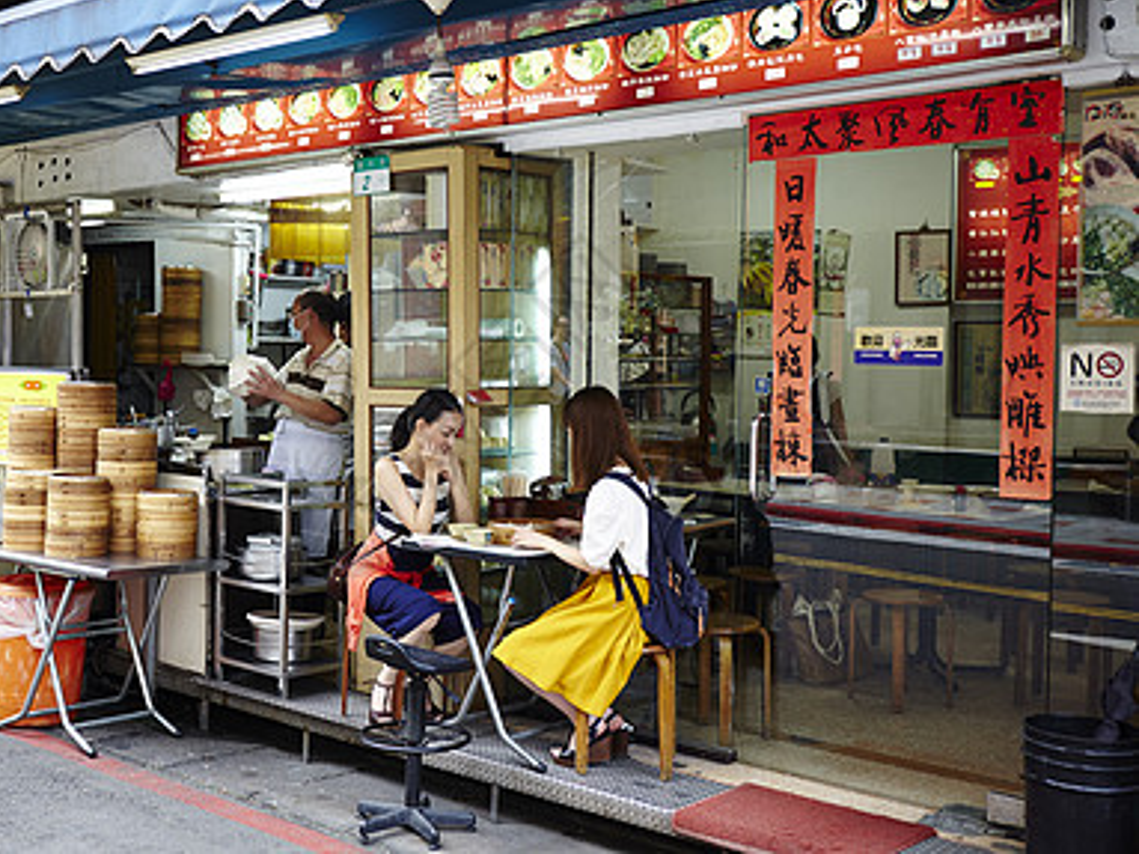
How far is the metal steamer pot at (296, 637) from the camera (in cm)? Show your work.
Endpoints: (245, 618), (325, 618)
True size ≈ 41.0 cm
Apparent size = 325 - 245 = 80 px
Focal length ≈ 1430 px
Depth = focal length × true size / apparent size = 1430 × 41.0 / 80 = 732.9 cm
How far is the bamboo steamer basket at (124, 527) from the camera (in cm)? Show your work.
Endpoints: (124, 490), (123, 556)
True size ≈ 34.4 cm
Apparent size = √((124 - 123)² + (556 - 490)²) = 66 px
Depth = focal length × true size / apparent size = 1430 × 34.4 / 66 = 745.3 cm
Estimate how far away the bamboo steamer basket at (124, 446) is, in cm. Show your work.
Endpoints: (96, 444), (157, 444)
True size ≈ 32.6 cm
Apparent size = 157 - 96 = 61 px
Depth = focal length × true size / apparent size = 1430 × 32.6 / 61 = 764.2 cm
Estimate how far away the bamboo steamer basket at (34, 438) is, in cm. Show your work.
Endpoints: (31, 405), (31, 470)
True size ≈ 35.9 cm
Apparent size = 470 - 405 = 65 px
Depth = focal length × true size / apparent size = 1430 × 35.9 / 65 = 789.8 cm
